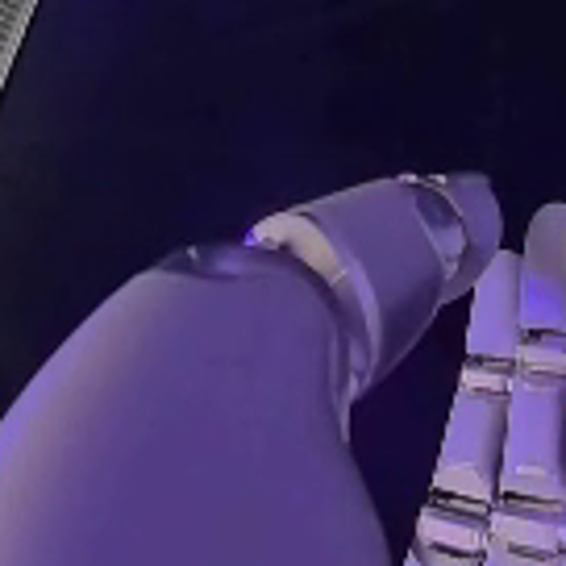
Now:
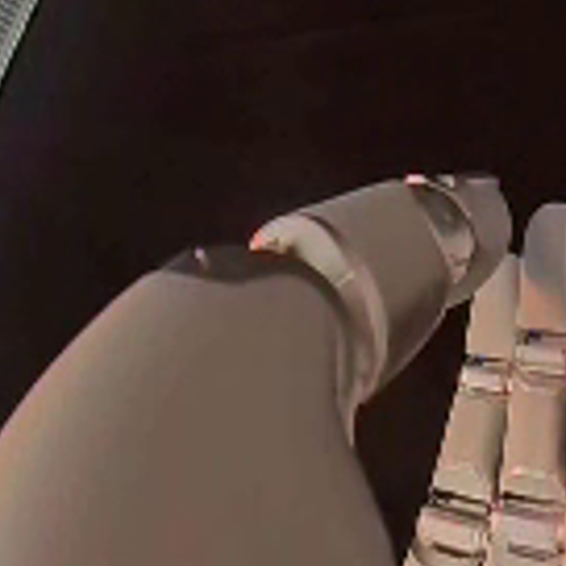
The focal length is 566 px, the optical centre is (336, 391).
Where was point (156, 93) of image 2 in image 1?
[157, 87]
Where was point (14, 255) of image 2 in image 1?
[23, 257]
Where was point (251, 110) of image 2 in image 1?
[254, 96]
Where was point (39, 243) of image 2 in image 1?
[47, 243]
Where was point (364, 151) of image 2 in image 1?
[368, 129]
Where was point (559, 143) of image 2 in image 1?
[562, 108]
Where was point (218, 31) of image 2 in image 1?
[217, 21]
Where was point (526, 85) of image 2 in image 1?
[527, 52]
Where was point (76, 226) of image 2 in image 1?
[84, 224]
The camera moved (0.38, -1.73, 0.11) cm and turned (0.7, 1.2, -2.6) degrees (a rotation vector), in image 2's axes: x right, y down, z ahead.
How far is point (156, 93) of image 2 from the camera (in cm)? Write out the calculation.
In image 1: (157, 87)
Lens distortion: too large to triangulate
Estimated depth: about 115.5 cm
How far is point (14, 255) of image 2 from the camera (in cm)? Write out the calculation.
In image 1: (23, 257)
Lens distortion: too large to triangulate
Estimated depth: about 123.4 cm
